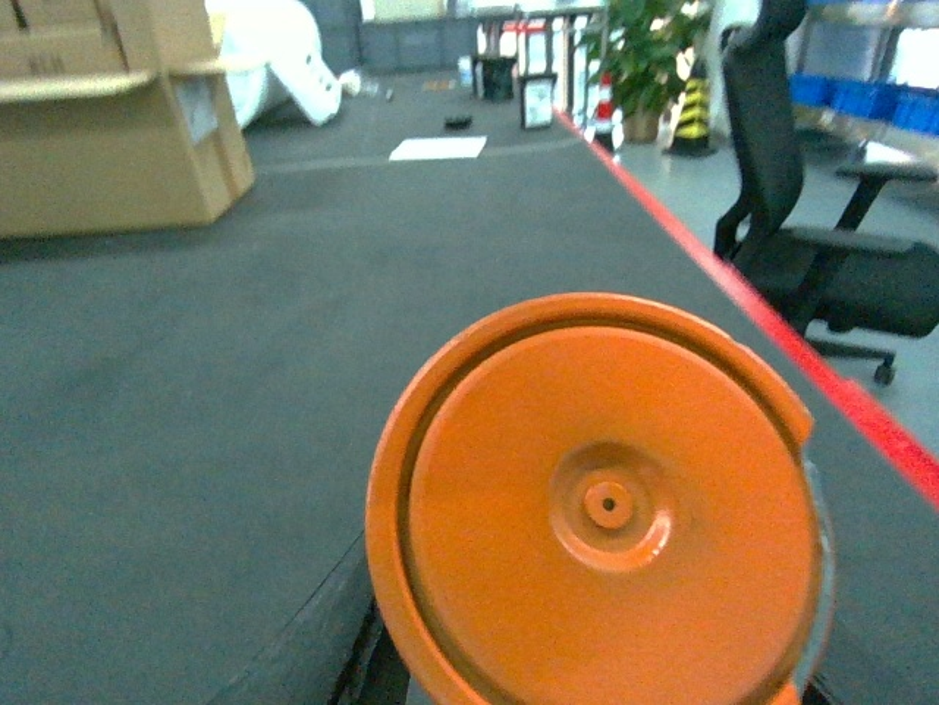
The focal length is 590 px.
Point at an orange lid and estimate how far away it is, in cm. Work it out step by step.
Position in the image: (592, 528)
Edges: (368, 499), (810, 499)
Size in pixels = 810 - 368 = 442 px
Actual size ≈ 4.9 cm
Depth = focal length × actual size / size in pixels = 590 × 4.9 / 442 = 6.5 cm
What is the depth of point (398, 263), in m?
0.859
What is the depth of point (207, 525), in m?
0.450
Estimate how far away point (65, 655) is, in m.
0.366
